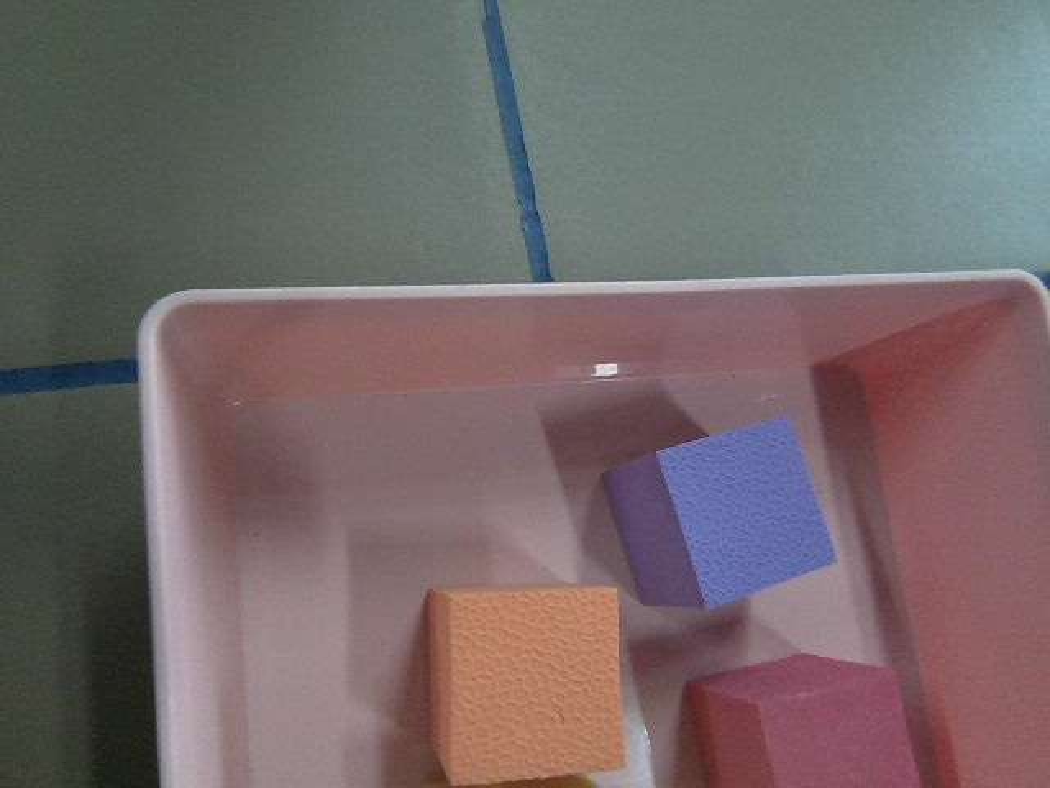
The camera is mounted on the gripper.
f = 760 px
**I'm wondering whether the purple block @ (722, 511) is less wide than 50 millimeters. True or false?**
false

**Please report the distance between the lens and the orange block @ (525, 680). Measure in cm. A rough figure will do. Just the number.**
26

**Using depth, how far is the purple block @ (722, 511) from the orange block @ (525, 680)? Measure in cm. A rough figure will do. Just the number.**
10

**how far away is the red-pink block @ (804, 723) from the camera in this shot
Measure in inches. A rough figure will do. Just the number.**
11

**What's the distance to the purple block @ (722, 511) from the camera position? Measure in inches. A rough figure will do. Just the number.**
11

